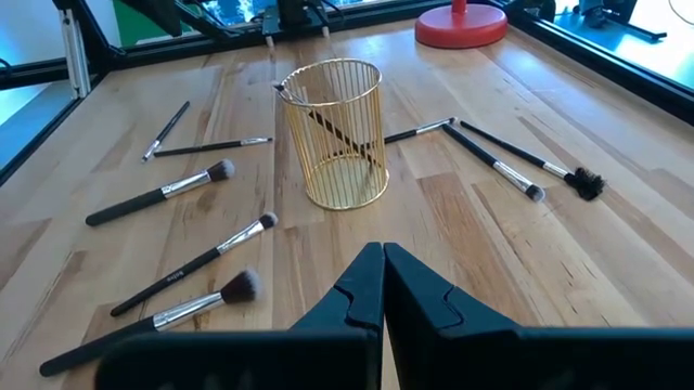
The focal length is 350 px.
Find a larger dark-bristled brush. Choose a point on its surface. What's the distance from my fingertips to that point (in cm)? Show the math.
Where the fingertips would meet: pixel (387, 257), depth ≈ 10.9 cm
Larger dark-bristled brush: pixel (587, 182), depth ≈ 29.1 cm
Forward = object depth − fingertip depth = 29.1 − 10.9 = 18.2 cm
Right of the fingertips ≈ 18.4 cm
Down from the fingertips ≈ -3.0 cm
Total distance = √(forward² + right² + down²) = √(18.2² + 18.4² + (-3.0)²) = 26.1 cm
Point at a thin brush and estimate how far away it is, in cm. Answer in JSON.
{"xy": [266, 221], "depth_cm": 30.3}
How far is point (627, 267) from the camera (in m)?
0.236
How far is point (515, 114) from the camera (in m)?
0.397
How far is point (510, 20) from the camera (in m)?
0.621
